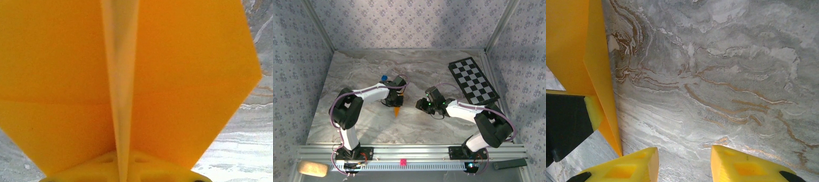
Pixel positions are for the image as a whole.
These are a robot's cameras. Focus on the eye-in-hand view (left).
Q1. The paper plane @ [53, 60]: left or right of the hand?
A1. I'm going with left.

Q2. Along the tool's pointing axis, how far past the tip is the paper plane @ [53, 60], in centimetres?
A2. 0.5 centimetres in the pointing direction.

